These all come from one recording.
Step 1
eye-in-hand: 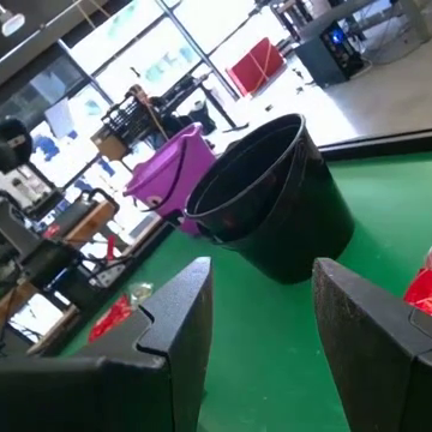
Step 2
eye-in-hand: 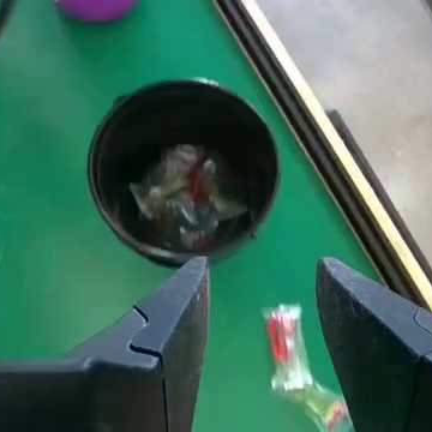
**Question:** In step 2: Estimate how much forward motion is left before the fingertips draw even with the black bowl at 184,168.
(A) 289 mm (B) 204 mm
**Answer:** A

